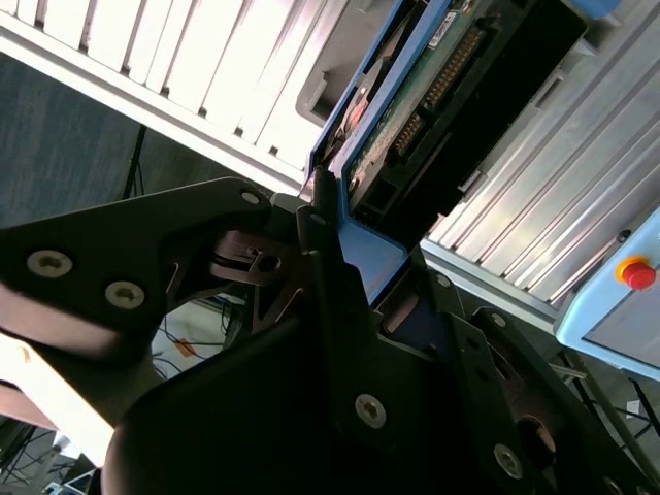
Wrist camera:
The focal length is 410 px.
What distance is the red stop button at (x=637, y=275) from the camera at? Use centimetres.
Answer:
43.4 centimetres.
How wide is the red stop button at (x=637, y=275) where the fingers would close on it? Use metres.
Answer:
Around 0.031 metres, I'd say.
